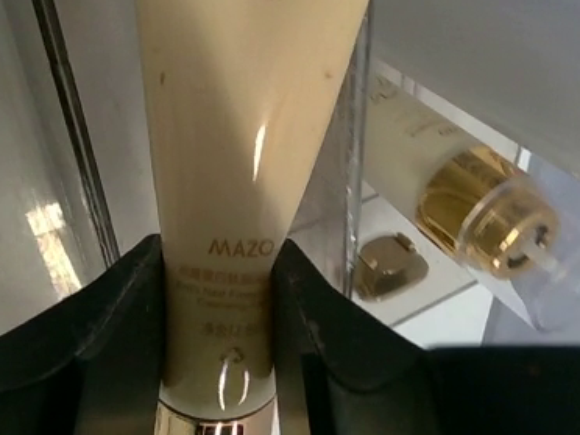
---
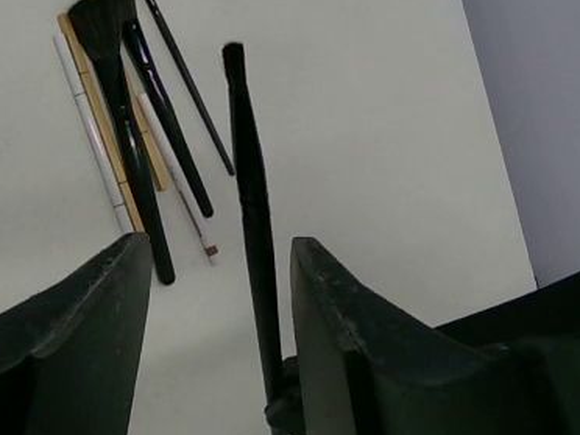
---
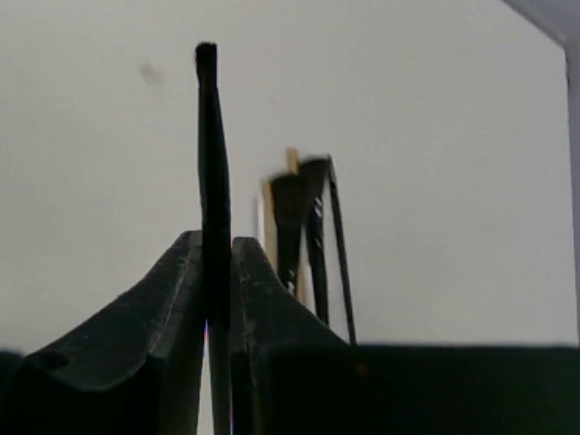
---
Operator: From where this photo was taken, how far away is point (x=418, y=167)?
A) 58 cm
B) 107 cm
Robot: A) 58 cm
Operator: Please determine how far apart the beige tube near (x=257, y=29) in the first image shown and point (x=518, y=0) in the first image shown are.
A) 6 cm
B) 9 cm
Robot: B) 9 cm
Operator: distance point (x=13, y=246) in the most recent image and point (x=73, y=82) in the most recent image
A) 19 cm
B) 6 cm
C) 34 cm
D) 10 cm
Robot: D) 10 cm
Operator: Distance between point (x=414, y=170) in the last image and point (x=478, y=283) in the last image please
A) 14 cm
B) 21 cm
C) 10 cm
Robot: A) 14 cm
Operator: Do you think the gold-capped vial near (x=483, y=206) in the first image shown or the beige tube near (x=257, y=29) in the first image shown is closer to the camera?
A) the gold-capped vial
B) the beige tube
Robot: B) the beige tube
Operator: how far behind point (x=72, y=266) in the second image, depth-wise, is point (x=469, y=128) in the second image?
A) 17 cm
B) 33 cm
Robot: B) 33 cm
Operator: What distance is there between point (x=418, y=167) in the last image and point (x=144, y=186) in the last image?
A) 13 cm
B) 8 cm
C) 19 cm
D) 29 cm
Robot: D) 29 cm
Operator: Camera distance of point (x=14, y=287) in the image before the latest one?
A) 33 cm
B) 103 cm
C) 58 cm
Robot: A) 33 cm
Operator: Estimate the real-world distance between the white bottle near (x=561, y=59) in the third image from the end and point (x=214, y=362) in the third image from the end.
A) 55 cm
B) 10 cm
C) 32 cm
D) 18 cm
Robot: B) 10 cm
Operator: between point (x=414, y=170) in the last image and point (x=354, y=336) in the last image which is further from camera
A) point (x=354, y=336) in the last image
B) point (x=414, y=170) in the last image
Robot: B) point (x=414, y=170) in the last image
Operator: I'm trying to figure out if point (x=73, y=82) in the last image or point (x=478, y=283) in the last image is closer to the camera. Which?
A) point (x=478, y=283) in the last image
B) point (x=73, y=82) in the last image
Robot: B) point (x=73, y=82) in the last image
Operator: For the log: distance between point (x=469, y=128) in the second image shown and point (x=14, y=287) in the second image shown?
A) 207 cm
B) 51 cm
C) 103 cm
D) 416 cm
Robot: B) 51 cm
